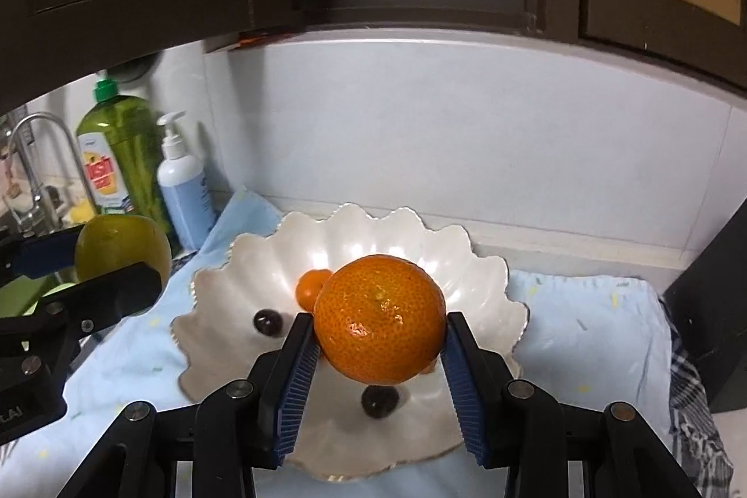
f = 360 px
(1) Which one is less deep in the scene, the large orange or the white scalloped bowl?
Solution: the large orange
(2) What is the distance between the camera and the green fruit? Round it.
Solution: 12 centimetres
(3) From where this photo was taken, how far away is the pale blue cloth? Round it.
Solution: 32 centimetres
